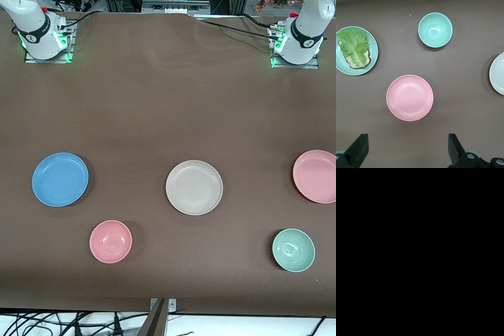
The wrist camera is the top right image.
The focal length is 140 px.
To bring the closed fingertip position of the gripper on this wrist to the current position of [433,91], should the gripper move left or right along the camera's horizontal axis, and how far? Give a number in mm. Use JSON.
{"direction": "right", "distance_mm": 71}

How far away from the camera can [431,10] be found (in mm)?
573

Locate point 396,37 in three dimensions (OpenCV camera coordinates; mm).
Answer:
(-100, -198, 573)

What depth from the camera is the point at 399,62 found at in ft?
1.906

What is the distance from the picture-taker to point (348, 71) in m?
0.559

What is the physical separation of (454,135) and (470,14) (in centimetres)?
59.0

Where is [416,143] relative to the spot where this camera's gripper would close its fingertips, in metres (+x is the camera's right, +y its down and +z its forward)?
(0.000, 0.202, 0.439)

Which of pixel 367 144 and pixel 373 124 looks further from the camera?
pixel 373 124

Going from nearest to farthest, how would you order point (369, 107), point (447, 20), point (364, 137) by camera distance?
point (364, 137) → point (447, 20) → point (369, 107)

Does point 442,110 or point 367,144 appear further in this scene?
point 442,110

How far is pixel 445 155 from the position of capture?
1.998 feet

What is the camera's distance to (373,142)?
595mm

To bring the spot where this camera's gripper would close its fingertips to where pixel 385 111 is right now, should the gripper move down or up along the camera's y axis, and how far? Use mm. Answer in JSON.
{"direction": "down", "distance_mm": 57}

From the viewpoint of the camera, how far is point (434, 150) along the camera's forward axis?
60.7cm

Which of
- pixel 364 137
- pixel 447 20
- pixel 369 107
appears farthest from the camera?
pixel 369 107

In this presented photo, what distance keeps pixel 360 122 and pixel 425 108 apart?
0.954 ft

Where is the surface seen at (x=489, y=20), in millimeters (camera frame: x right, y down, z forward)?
(297, -274, 585)

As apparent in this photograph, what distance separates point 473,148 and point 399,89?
43.0 centimetres

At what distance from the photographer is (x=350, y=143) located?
59.0cm

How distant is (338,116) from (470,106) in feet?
1.913

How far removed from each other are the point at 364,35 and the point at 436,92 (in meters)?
0.382

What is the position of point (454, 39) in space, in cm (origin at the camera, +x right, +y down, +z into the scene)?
(14.7, -18.9, 58.4)

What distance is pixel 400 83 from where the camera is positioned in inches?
22.52

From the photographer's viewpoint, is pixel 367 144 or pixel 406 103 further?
pixel 406 103

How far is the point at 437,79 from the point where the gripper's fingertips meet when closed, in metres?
0.445

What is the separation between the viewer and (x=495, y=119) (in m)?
0.611

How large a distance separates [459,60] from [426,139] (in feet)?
1.243
